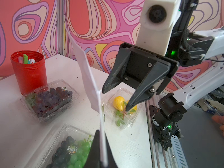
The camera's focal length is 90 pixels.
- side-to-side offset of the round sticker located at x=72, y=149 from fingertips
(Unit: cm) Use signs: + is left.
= 7.0
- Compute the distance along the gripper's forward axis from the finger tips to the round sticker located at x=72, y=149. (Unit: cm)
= 8.0
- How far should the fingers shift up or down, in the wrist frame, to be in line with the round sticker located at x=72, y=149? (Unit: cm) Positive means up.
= -16.6
